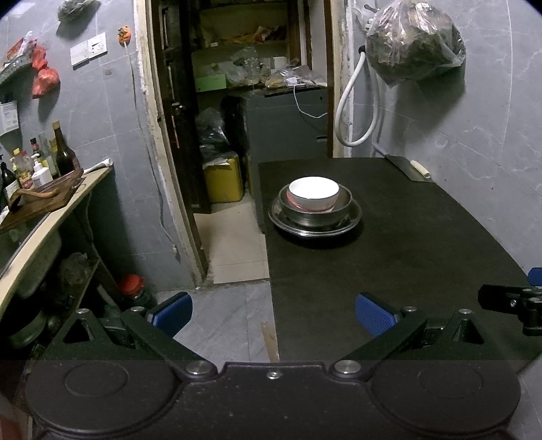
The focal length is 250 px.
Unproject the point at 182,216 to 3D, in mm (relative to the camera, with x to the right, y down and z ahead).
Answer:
(-405, -78, 1082)

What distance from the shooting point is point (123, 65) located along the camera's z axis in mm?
648

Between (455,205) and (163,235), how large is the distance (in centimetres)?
112.2

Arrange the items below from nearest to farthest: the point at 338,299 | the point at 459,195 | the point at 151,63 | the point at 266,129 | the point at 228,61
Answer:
the point at 338,299 → the point at 459,195 → the point at 151,63 → the point at 266,129 → the point at 228,61

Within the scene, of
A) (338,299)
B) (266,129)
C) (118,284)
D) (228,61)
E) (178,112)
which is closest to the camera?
(338,299)

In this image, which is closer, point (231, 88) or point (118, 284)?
point (118, 284)

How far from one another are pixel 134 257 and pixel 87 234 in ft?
0.972

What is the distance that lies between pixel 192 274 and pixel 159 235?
0.287 metres

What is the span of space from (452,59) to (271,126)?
999 millimetres

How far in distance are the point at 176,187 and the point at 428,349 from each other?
1.078 metres

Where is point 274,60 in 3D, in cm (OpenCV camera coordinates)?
(0.9, -141.7, 172.5)

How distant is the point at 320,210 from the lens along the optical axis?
403mm

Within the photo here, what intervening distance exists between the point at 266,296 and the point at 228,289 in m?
0.209

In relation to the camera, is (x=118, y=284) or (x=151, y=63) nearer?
(x=151, y=63)

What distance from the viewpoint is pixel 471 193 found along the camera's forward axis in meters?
0.455

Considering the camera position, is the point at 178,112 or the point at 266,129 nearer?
the point at 266,129

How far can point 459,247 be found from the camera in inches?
14.81

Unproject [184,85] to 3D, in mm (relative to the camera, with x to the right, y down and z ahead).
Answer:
(-584, -971, 1379)

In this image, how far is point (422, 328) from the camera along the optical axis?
0.081 metres

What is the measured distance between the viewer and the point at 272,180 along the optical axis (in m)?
0.615

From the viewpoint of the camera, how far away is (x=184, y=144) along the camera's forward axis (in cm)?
159.9

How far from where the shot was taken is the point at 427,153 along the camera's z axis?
60.2 centimetres

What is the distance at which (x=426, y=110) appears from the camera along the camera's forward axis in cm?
55.5
